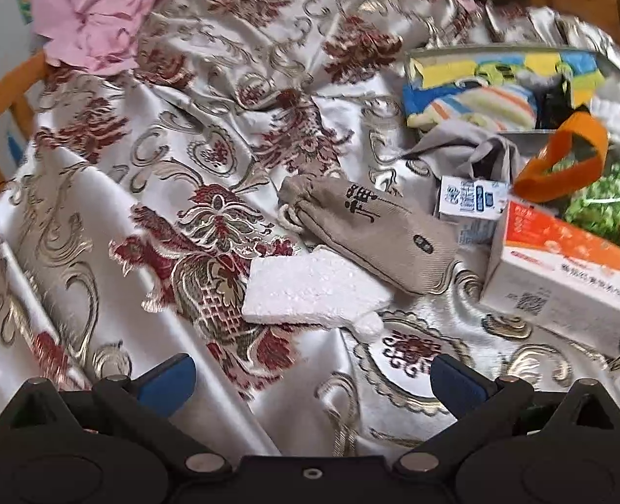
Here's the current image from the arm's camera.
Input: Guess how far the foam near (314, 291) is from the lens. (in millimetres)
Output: Along the camera's viewing axis, the foam near (314, 291) is 235 mm out.
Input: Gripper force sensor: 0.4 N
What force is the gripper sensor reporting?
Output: The gripper force sensor reports 0.4 N.
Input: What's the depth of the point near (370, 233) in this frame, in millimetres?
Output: The point near (370, 233) appears at a camera distance of 243 mm.
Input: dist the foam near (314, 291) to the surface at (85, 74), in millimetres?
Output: The real-world distance between the foam near (314, 291) and the surface at (85, 74) is approximately 607 mm.
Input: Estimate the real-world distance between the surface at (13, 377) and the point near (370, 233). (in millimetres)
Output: The direct distance between the surface at (13, 377) and the point near (370, 233) works out to 265 mm.
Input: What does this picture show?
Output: A robot gripper is over a shiny patterned cloth holding a white foam-like piece, a brown drawstring pouch, an orange and white box and other assorted items.
